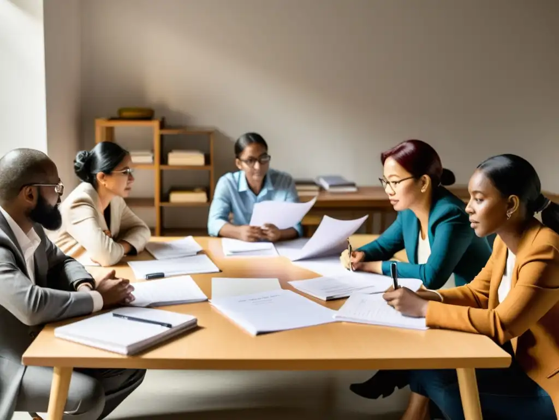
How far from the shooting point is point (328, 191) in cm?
459

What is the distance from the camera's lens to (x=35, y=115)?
3576mm

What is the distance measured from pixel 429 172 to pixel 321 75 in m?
2.73

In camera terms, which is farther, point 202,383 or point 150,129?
point 150,129

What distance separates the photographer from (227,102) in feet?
15.5

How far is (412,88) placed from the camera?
4848 millimetres

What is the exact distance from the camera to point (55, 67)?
3.85 m

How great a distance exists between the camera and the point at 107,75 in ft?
15.1

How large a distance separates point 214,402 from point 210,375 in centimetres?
23

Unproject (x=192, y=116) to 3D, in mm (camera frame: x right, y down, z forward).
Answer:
(-693, -741, 4715)

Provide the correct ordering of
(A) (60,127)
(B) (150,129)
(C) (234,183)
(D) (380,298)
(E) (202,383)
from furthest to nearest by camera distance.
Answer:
(B) (150,129), (A) (60,127), (C) (234,183), (E) (202,383), (D) (380,298)

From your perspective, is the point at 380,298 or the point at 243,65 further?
the point at 243,65

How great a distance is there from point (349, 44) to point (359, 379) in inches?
114

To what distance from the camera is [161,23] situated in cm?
459

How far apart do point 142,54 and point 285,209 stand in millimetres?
2502

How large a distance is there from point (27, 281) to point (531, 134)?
4480mm

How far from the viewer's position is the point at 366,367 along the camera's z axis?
4.73 feet

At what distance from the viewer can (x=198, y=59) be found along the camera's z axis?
4660 mm

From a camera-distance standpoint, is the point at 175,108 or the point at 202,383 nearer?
the point at 202,383

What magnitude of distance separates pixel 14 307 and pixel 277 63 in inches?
139

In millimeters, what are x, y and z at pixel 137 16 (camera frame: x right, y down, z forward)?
(-1094, -1490, 4574)

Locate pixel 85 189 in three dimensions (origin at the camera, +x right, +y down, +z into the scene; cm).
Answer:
(-80, -9, 246)

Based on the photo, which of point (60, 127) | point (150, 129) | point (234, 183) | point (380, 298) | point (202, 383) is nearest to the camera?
point (380, 298)
